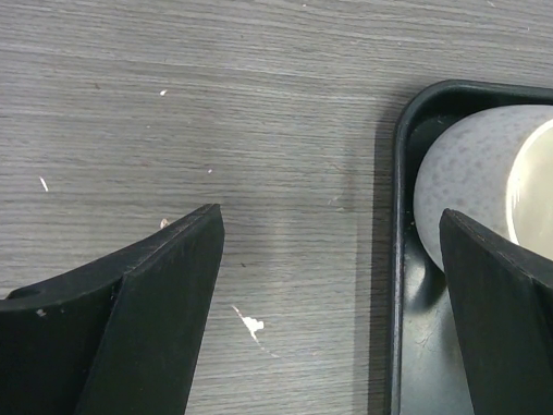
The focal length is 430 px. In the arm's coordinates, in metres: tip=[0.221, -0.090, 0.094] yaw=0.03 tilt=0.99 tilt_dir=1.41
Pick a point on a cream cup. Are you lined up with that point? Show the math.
Cream cup: at (500, 186)
Going straight down, the gripper lands at: (290, 210)
Error right in the picture ≈ 0.066 m
Error up in the picture ≈ 0.011 m
Picture right, in the arm's axes = (cos(yaw), sin(yaw)) = (cos(0.03), sin(0.03)) = (1.000, 0.030)
Picture up, in the arm's axes = (-sin(yaw), cos(yaw)) = (-0.030, 1.000)
Move = error right × picture right + error up × picture up = 0.066 × (1.000, 0.030) + 0.011 × (-0.030, 1.000) = (0.066, 0.013) m
New position = tip + move = (0.221, -0.090) + (0.066, 0.013) = (0.287, -0.077) m
Distance to move = √(0.066² + 0.013²) = 0.067 m
Lined up (within 0.02 m)? 0.067 ≥ 0.02, so no
